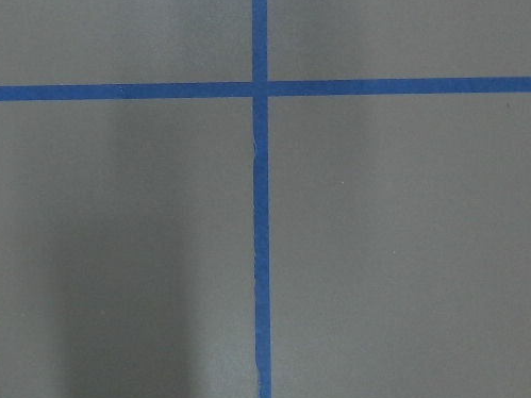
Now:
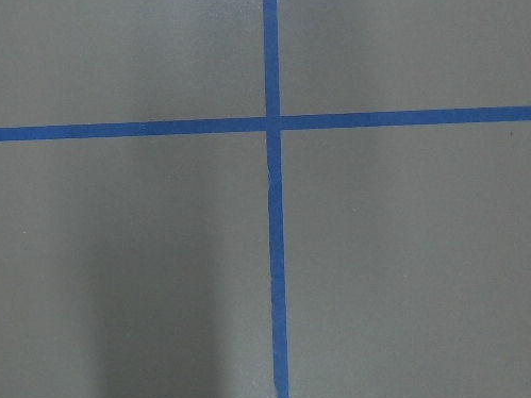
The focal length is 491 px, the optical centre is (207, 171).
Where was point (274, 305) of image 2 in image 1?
[256, 282]
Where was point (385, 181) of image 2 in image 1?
[377, 152]
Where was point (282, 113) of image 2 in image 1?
[270, 78]
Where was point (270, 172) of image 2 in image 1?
[256, 141]
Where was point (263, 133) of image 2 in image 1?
[249, 99]
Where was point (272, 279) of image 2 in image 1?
[256, 254]
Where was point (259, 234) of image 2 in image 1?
[242, 206]
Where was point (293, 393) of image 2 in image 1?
[274, 373]
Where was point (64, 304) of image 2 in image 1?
[32, 279]
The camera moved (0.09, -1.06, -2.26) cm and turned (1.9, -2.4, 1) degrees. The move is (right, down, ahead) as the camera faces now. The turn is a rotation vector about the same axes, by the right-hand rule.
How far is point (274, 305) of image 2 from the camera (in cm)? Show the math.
Same point in image 1: (256, 282)
Lens distortion: small
Corrected for the turn = (256, 282) rotated by (-1.9, 2.4, -1) degrees = (279, 299)
Disparity in y = 299 - 305 = -6 px, too small to triangulate
Estimated depth ~ 34.2 cm
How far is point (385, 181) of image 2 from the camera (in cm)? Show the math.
Same point in image 1: (377, 152)
Lens distortion: small
Corrected for the turn = (377, 152) rotated by (-1.9, 2.4, -1) degrees = (400, 165)
Disparity in y = 165 - 181 = -16 px
Pixels from centre = 165 - 171 = -6 px
Depth = (focal length * move down - pixels from centre * move ahead) / disparity = (491 * (-1.06) - (-6) * (-2.26)) / (-16) = (-520.46 - 13.56) / (-16) = -534.02 / (-16) = 33.4 cm
